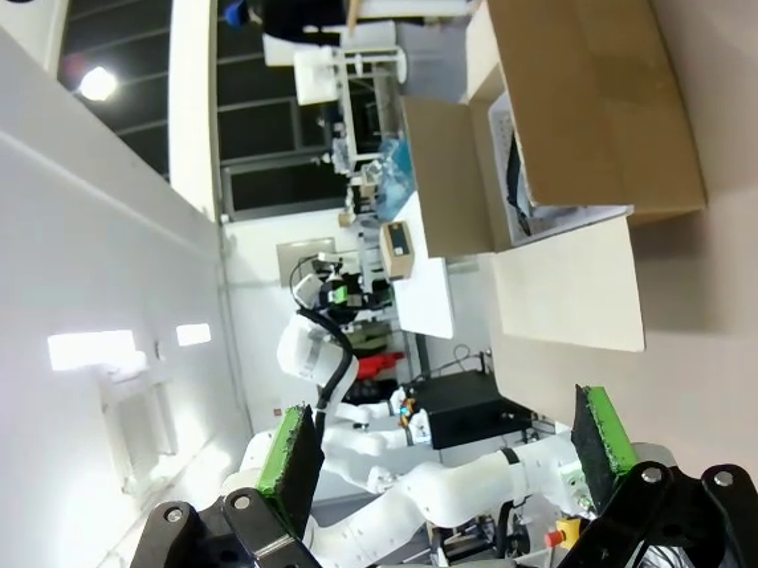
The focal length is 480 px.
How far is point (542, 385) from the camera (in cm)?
86.5
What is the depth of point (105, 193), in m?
2.639
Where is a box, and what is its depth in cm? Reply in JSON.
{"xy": [395, 246], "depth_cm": 208.1}
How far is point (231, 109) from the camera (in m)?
5.058
